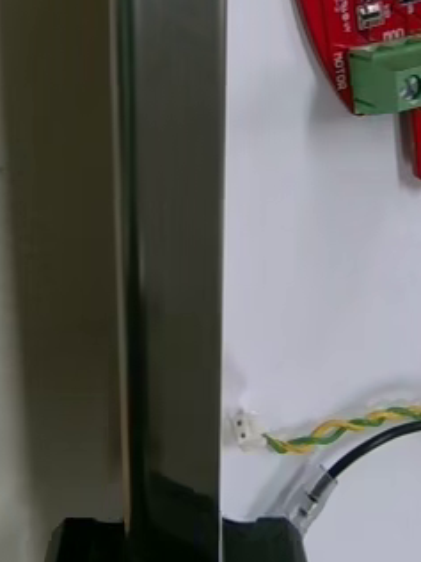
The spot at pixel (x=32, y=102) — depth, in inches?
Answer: 3.7 inches
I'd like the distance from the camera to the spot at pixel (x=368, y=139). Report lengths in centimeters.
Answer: 12.9 centimeters
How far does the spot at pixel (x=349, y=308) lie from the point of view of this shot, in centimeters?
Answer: 14.2 centimeters
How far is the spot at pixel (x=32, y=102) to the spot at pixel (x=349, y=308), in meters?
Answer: 0.077 meters
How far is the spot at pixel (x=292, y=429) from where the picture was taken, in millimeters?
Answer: 146 millimeters
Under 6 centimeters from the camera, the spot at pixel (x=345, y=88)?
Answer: No
